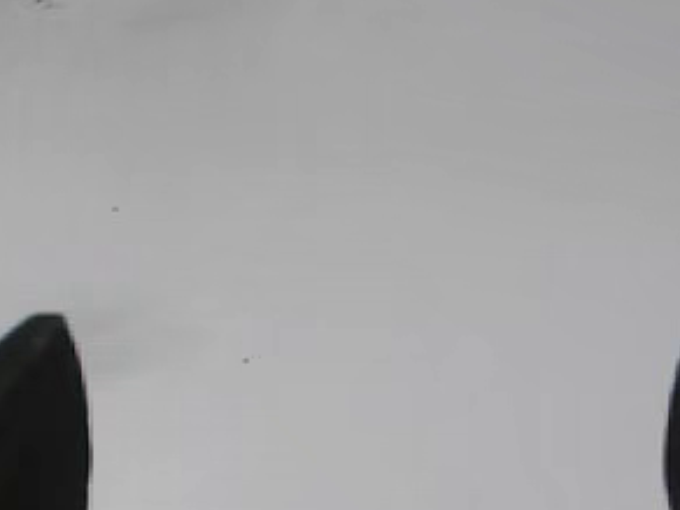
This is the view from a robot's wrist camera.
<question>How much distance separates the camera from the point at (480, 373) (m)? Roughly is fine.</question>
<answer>0.36 meters.</answer>
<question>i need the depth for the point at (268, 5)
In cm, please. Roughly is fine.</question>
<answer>45 centimeters.</answer>
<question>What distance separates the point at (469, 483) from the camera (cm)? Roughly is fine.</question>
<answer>34 centimeters.</answer>
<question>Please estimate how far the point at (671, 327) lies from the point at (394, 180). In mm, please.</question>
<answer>107 millimeters.</answer>
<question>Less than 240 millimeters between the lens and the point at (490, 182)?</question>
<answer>No.</answer>
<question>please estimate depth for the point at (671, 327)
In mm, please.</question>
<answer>360 millimeters.</answer>
